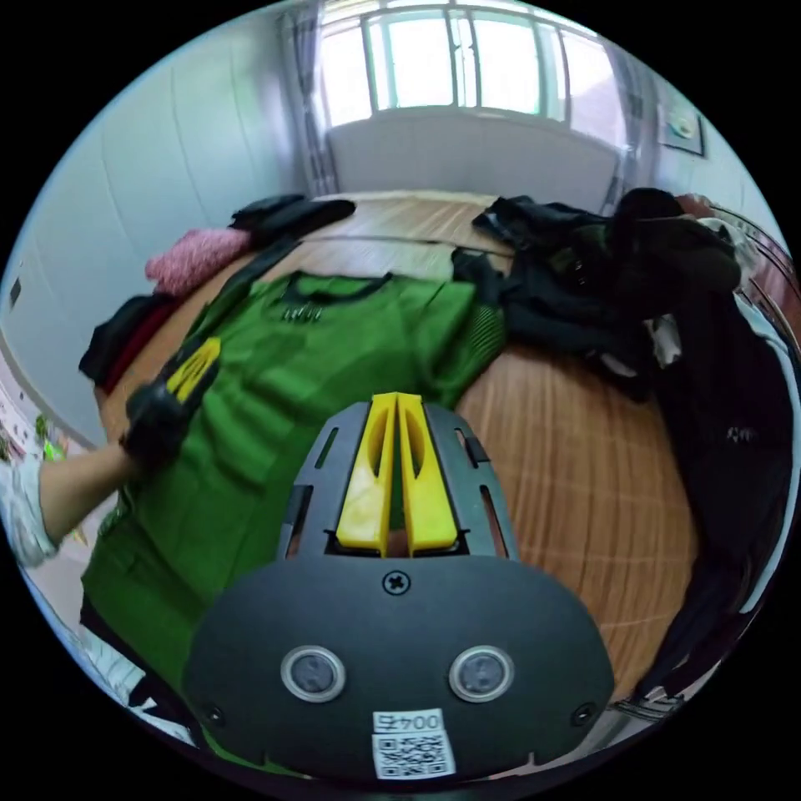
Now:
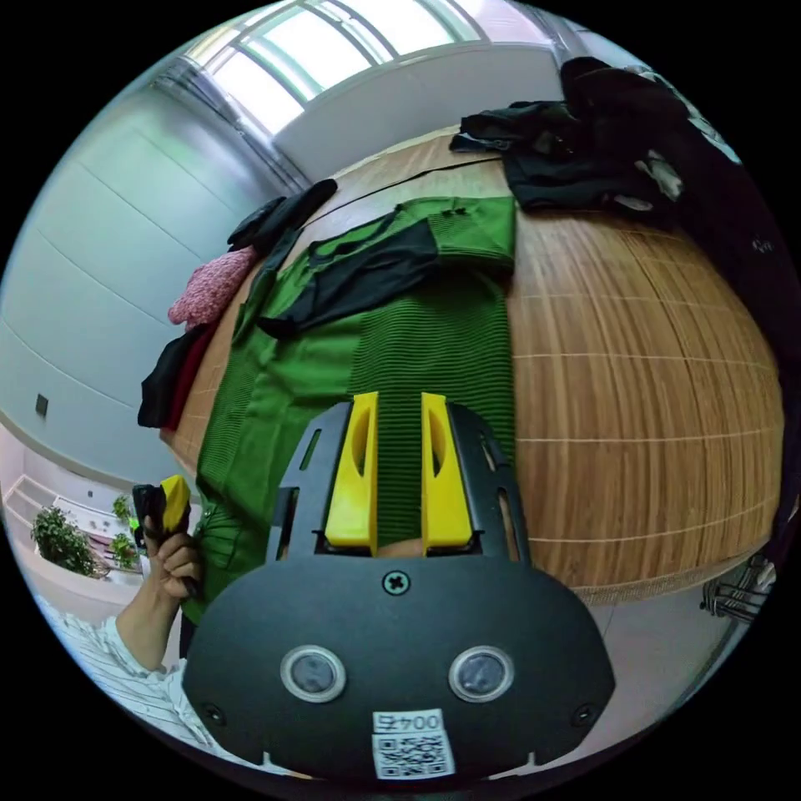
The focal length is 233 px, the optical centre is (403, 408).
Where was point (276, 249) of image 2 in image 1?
[267, 251]
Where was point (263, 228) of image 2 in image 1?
[268, 220]
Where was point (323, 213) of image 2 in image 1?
[326, 234]
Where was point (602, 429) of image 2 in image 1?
hidden
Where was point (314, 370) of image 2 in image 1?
[240, 435]
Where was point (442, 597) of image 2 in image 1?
on the gripper
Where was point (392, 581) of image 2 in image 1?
on the gripper
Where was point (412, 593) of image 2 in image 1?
on the gripper
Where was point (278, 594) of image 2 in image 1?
on the gripper
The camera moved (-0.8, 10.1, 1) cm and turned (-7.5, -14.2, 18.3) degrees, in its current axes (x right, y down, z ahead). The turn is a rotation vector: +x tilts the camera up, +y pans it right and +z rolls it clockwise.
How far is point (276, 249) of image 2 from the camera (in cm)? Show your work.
Same point in image 1: (267, 251)
Lens distortion: too large to triangulate
Estimated depth ≈ 61.3 cm
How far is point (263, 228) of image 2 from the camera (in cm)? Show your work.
Same point in image 1: (268, 220)
Lens distortion: too large to triangulate
Estimated depth ≈ 67.9 cm
